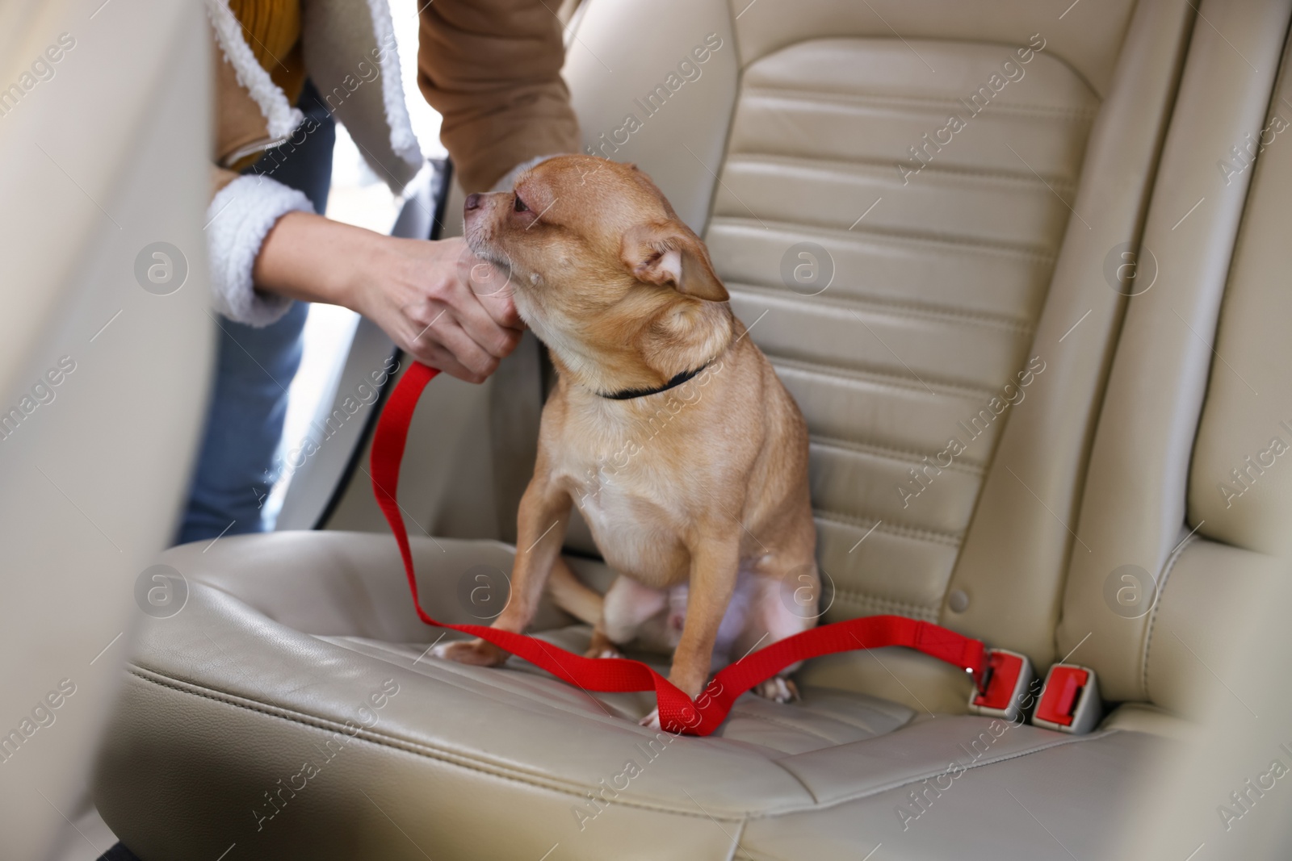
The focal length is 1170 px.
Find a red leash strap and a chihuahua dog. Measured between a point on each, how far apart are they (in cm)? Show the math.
Red leash strap: at (639, 673), depth ≈ 67.4 cm
Chihuahua dog: at (648, 430), depth ≈ 71.4 cm
Difference across the image ≈ 13.9 cm
Depth difference = 71.4 − 67.4 = 4.0 cm
Total distance = √(difference across the image² + depth difference²) = √(13.9² + 4.0²) = 14.5 cm
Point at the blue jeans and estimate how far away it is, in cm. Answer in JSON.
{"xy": [255, 368], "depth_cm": 87.8}
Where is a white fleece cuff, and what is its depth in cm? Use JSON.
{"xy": [245, 243], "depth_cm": 70.9}
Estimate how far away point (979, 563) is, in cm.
77.1
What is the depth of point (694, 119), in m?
0.883
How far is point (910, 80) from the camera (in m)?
0.825
